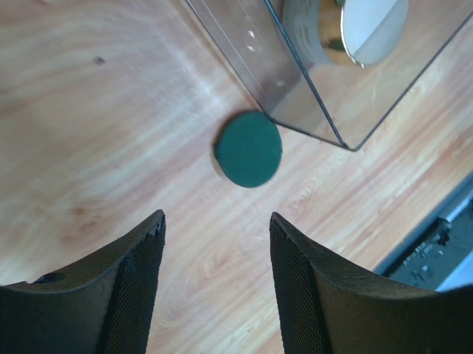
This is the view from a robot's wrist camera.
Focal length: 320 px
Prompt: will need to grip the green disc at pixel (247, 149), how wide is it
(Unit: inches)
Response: 2.0 in

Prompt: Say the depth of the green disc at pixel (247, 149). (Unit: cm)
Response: 22.2 cm

